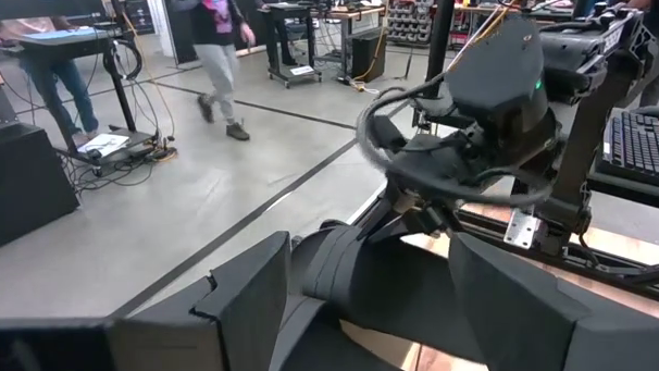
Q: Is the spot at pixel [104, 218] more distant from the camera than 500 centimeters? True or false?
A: false
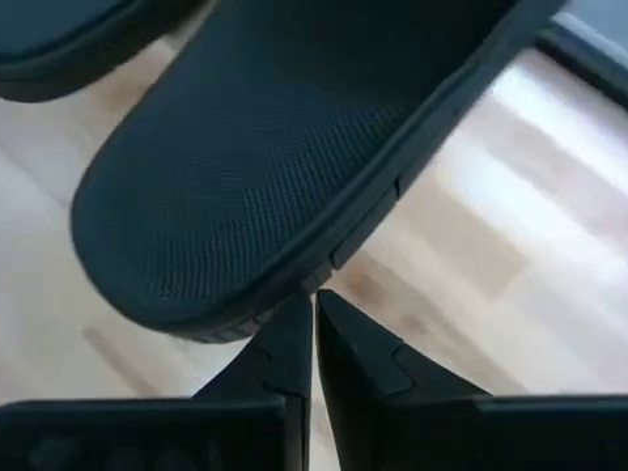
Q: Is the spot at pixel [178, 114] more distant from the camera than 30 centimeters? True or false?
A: false
